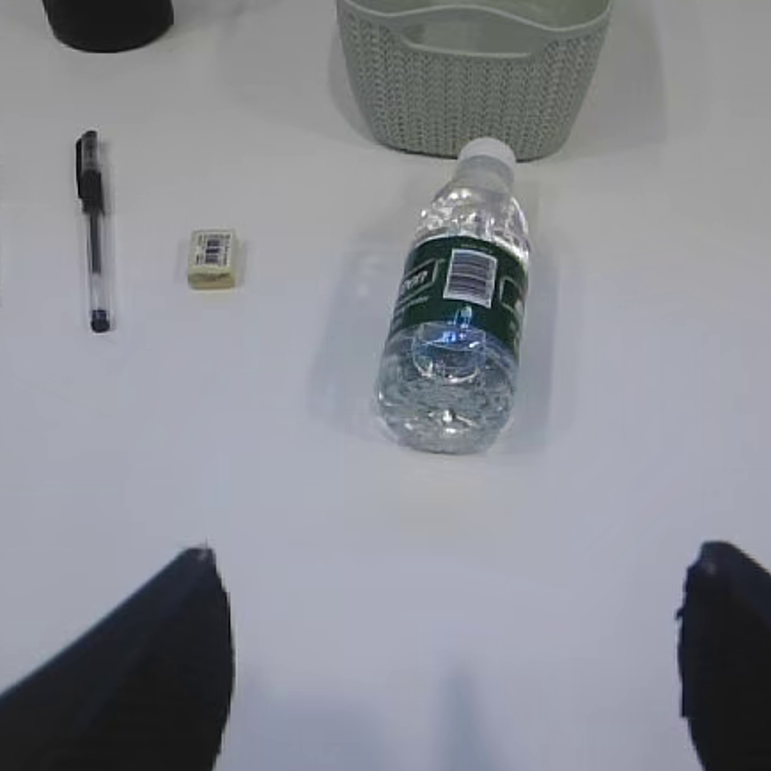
Question: Check this for me: is the bottle narrower than 3 cm? Return a boolean.
Answer: False

Question: For moving the bottle to the basket at (451, 71), state the direction in the image: up or down.
Answer: up

